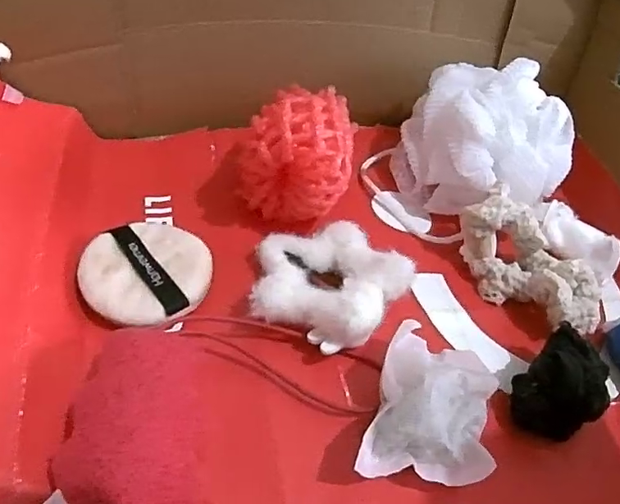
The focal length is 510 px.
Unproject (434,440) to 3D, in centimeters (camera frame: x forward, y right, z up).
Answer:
(14.9, 4.1, -5.8)

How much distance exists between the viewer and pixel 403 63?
0.908ft

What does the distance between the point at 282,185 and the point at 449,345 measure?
0.094m

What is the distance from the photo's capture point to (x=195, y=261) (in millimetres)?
197

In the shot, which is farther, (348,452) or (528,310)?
(528,310)

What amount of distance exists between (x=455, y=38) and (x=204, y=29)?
0.140 meters

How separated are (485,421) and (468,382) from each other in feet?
0.049

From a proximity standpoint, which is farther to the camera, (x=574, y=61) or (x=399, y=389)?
(x=574, y=61)

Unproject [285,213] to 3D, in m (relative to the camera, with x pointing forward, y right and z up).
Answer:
(0.218, -0.010, 0.017)

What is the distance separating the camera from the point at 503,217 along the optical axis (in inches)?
8.51

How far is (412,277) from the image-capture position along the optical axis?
19.4 cm

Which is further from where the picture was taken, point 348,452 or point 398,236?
point 398,236

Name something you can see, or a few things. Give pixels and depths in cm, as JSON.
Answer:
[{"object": "pink plush", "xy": [152, 435], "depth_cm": 12.6}]

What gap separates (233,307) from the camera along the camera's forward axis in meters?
0.196

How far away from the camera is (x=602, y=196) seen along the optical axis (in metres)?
0.283

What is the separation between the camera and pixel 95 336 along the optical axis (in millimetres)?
176

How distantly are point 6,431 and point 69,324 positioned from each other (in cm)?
5.1

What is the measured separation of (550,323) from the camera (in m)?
0.207
